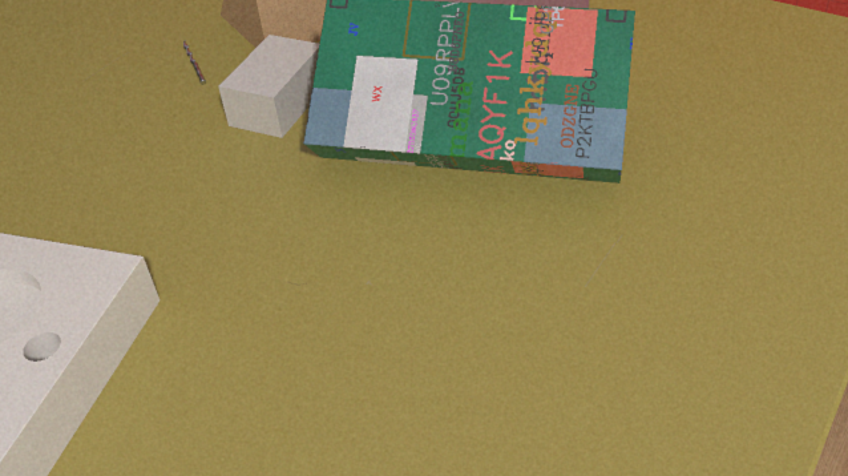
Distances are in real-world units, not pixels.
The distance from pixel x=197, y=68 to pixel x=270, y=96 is 10.4 centimetres.
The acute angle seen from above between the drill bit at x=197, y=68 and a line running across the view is 66°.
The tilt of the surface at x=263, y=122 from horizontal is 90°.
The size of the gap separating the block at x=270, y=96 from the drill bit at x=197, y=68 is 4.0 centimetres.
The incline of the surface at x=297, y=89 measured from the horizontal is 90°.
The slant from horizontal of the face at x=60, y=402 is 90°.
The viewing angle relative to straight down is 46°.
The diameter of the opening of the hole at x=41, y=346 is 1.6 centimetres.
